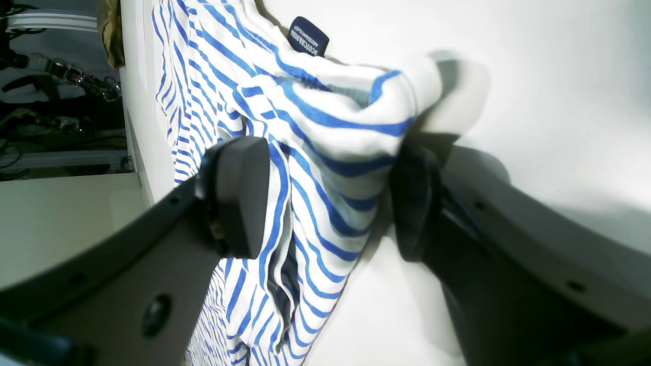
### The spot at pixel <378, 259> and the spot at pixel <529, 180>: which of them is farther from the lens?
the spot at pixel <378, 259>

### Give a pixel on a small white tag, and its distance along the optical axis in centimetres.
small white tag not found

